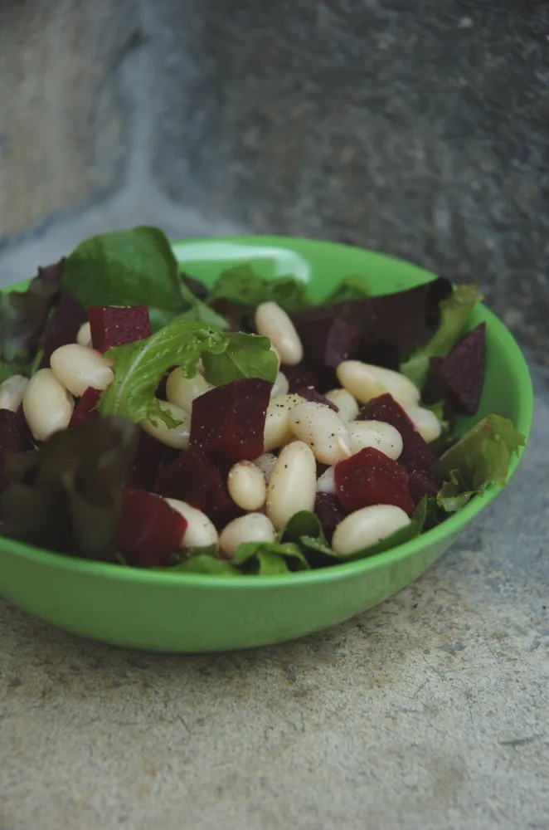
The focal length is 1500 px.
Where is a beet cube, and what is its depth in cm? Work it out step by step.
Position in the image: (230, 422)
Edges: (207, 458), (258, 378)
Apparent size = sqrt((258 - 207)^2 + (458 - 378)^2) = 95 px
Real size: about 1.9 cm
Depth = focal length * real size / apparent size = 1500 * 1.9 / 95 = 30.0 cm
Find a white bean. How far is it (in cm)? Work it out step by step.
Position in the image: (376, 383)
Edges: (337, 371), (419, 395)
Apparent size = sqrt((419 - 337)^2 + (395 - 371)^2) = 85 px
Real size: about 2.0 cm
Depth = focal length * real size / apparent size = 1500 * 2.0 / 85 = 35.3 cm
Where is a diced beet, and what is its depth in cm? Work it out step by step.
Position in the image: (410, 441)
Edges: (377, 397), (435, 491)
Apparent size = sqrt((435 - 377)^2 + (491 - 397)^2) = 110 px
Real size: about 2.4 cm
Depth = focal length * real size / apparent size = 1500 * 2.4 / 110 = 32.7 cm
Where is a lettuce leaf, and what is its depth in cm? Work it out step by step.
Position in the image: (186, 355)
Edges: (103, 393), (267, 340)
Apparent size = sqrt((267 - 103)^2 + (393 - 340)^2) = 172 px
Real size: about 3.6 cm
Depth = focal length * real size / apparent size = 1500 * 3.6 / 172 = 31.4 cm
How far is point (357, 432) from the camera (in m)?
0.32
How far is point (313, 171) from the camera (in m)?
0.47
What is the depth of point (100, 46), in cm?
46.5
